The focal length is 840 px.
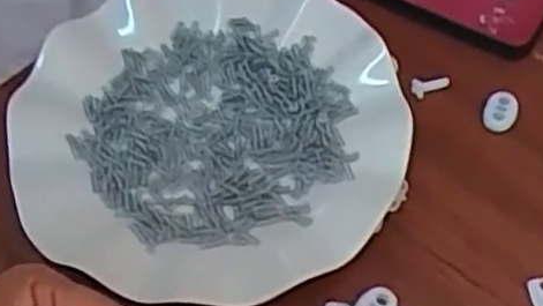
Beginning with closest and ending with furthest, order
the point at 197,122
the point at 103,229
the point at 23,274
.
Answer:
1. the point at 23,274
2. the point at 103,229
3. the point at 197,122

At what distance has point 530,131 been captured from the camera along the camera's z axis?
0.423 m

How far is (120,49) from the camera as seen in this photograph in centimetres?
43.5

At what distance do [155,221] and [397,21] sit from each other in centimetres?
16.9

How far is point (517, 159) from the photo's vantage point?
1.361 ft

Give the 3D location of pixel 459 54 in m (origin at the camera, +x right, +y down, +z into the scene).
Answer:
(0.098, -0.051, 0.442)

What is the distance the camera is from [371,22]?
0.443 meters

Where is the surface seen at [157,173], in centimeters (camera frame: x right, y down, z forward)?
(-5.5, 1.0, 40.3)

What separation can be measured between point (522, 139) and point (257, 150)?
13.2 centimetres

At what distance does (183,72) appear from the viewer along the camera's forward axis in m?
0.435

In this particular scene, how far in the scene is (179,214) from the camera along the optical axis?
39.3 cm

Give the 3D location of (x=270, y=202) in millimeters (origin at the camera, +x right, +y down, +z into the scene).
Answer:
(-1, 23, 394)

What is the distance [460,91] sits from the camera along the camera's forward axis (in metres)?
0.436

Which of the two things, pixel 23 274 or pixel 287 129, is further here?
pixel 287 129

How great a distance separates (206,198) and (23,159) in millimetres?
88

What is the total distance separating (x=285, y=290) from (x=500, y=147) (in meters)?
0.141

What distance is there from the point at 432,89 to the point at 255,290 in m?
0.154

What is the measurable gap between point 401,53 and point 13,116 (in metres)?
0.198

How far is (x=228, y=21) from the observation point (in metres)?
0.442

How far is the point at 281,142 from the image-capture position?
41.0 cm

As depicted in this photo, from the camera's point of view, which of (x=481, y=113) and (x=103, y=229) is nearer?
(x=103, y=229)

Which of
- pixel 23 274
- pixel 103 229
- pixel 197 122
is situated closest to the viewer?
pixel 23 274
